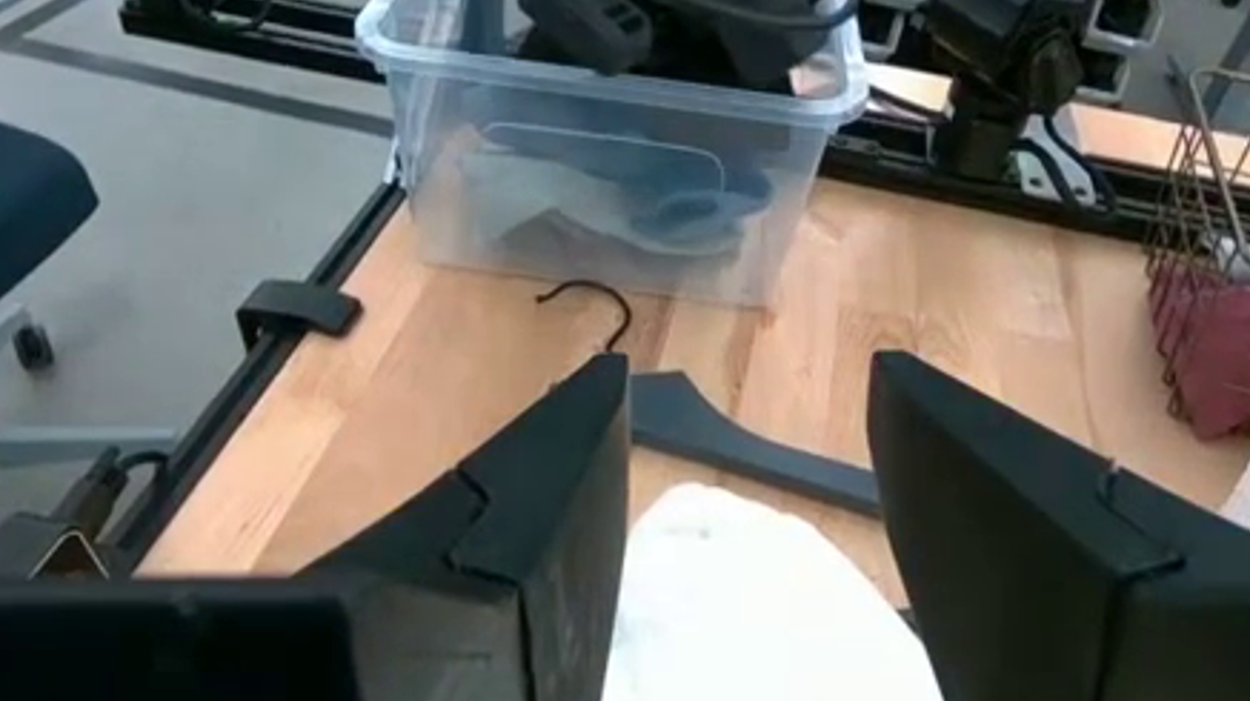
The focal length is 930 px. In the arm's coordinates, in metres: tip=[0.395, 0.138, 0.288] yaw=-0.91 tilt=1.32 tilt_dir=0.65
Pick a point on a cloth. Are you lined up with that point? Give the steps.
Cloth: at (739, 628)
Where the gripper would land if lowered vertically: below the image
Offset right in the image ≈ 0.024 m
Offset up in the image ≈ 0.074 m
Image right, in the arm's axes = (cos(yaw), sin(yaw)) = (cos(-0.91), sin(-0.91)) = (0.614, -0.790)
Image up, in the arm's axes = (-sin(yaw), cos(yaw)) = (0.790, 0.614)
Move = offset right × image right + offset up × image up = 0.024 × (0.614, -0.790) + 0.074 × (0.790, 0.614) = (0.073, 0.026) m
Goal = tip + move = (0.395, 0.138) + (0.073, 0.026) = (0.468, 0.164) m
Distance to move = √(0.073² + 0.026²) = 0.077 m
Lined up (within 0.02 m)? 0.077 ≥ 0.02, so no
